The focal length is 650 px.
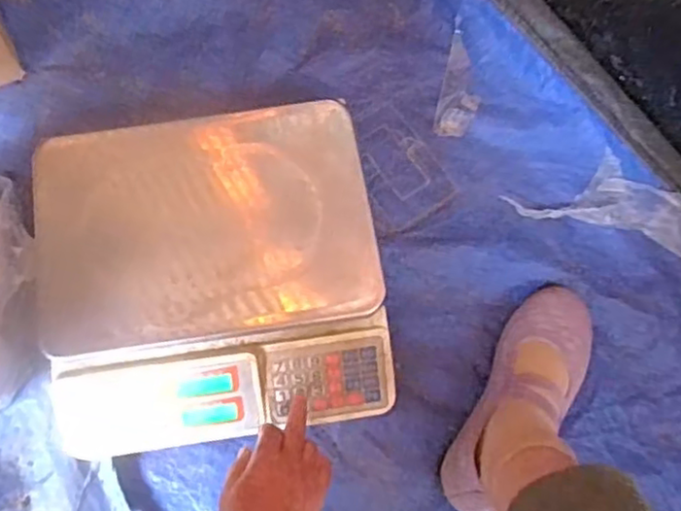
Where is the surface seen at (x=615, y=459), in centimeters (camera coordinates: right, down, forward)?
(26.7, 19.9, 68.7)

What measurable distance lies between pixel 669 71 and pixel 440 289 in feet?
1.00

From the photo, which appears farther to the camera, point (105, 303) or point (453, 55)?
point (453, 55)

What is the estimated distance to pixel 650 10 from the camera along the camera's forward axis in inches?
24.36

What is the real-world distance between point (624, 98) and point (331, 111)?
1.014ft

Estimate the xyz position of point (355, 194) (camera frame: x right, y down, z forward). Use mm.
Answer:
(12, -61, 641)

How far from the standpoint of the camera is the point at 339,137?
2.113 ft

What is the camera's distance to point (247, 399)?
2.073ft

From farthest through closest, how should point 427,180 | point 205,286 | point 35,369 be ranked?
point 427,180 > point 35,369 > point 205,286

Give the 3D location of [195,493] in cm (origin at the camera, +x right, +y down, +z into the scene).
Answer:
(-14.6, 23.4, 65.4)

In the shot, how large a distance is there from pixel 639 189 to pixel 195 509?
555mm

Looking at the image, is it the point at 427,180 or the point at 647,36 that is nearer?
the point at 647,36

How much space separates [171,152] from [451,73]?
347 millimetres

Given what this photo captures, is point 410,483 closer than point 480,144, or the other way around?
point 410,483

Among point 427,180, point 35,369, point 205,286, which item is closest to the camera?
point 205,286

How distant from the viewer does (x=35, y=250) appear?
61.0 cm

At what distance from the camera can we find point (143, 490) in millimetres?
645

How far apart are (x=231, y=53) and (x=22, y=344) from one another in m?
0.40

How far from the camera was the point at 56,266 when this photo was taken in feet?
1.98

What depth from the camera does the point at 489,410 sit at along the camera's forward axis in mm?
635

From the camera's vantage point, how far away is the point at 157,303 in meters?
0.59

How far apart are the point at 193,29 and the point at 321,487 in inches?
20.74

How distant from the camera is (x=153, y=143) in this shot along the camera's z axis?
62.3cm
